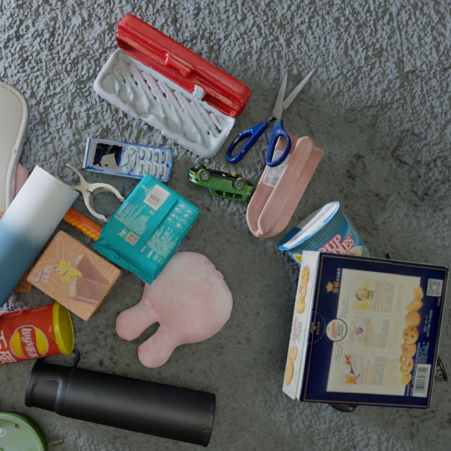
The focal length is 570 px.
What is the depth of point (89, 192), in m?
0.782
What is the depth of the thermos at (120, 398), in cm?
76.0
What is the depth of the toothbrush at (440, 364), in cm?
78.8
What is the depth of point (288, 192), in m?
0.744
